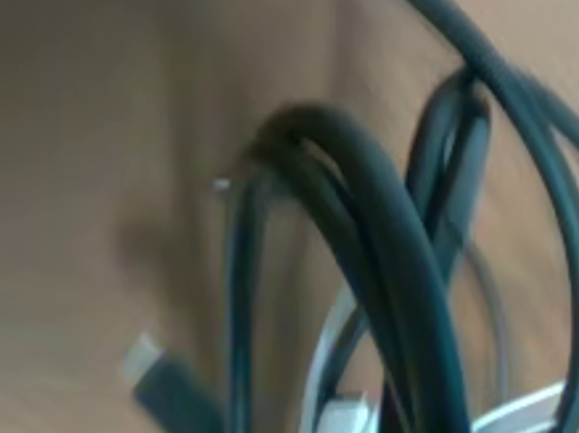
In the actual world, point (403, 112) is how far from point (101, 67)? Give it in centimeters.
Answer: ~9.7 centimeters
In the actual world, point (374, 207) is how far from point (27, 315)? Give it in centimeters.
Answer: ~12.6 centimeters
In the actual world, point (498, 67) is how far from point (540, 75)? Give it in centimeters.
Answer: ~4.0 centimeters
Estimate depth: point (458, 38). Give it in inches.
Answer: ~10.4 inches
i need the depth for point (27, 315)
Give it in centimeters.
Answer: ~19.7 centimeters
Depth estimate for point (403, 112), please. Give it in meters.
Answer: ~0.263 meters
